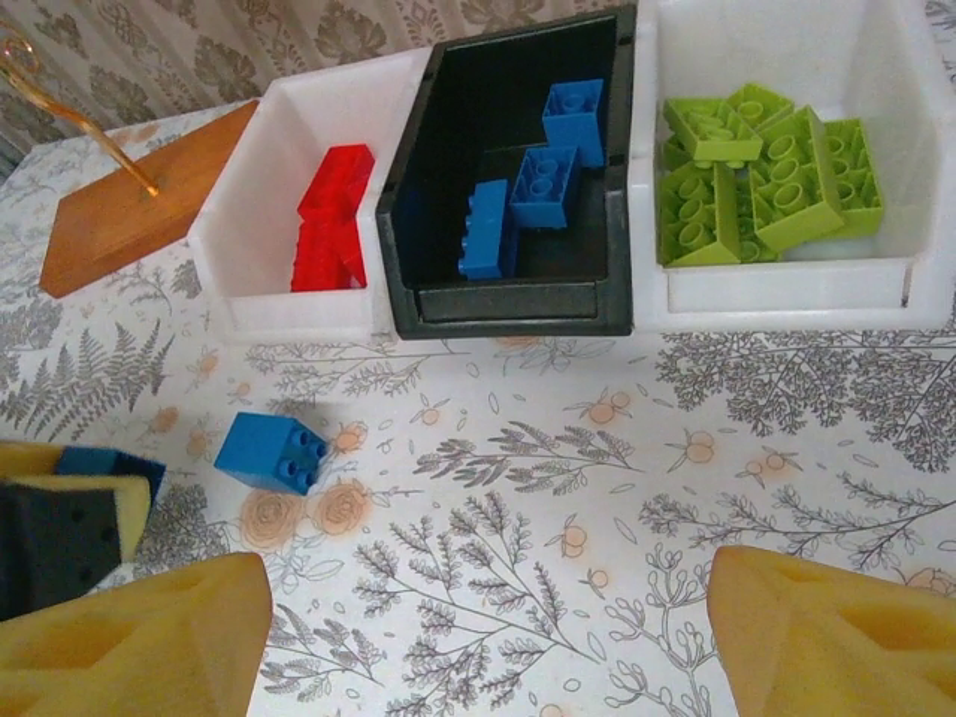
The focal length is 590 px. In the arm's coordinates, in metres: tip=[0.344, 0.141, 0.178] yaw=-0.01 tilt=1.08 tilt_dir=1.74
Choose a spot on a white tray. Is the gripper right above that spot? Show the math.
White tray: pixel (926, 165)
Spot straight below the gripper: (621, 684)
Gap right in the picture ≈ 0.148 m
Gap up in the picture ≈ 0.160 m
Picture right, in the arm's axes = (cos(yaw), sin(yaw)) = (cos(-0.01), sin(-0.01)) = (1.000, -0.010)
Picture up, in the arm's axes = (-sin(yaw), cos(yaw)) = (0.010, 1.000)
Move = gap right * picture right + gap up * picture up = 0.148 * (1.000, -0.010) + 0.160 * (0.010, 1.000) = (0.150, 0.159) m
Goal = tip + move = (0.344, 0.141) + (0.150, 0.159) = (0.494, 0.300) m
Distance to move = sqrt(0.150^2 + 0.159^2) = 0.219 m
Lined up (within 0.02 m)? 0.219 >= 0.02, so no
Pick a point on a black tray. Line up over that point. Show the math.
Black tray: pixel (404, 194)
Spot straight below the gripper: (621, 684)
Gap right in the picture ≈ -0.067 m
Gap up in the picture ≈ 0.214 m
Picture right, in the arm's axes = (cos(yaw), sin(yaw)) = (cos(-0.01), sin(-0.01)) = (1.000, -0.010)
Picture up, in the arm's axes = (-sin(yaw), cos(yaw)) = (0.010, 1.000)
Move = gap right * picture right + gap up * picture up = -0.067 * (1.000, -0.010) + 0.214 * (0.010, 1.000) = (-0.065, 0.215) m
Goal = tip + move = (0.344, 0.141) + (-0.065, 0.215) = (0.279, 0.356) m
Distance to move = sqrt((-0.065)^2 + 0.215^2) = 0.225 m
Lined up before moving (within 0.02 m)? 0.225 >= 0.02, so no
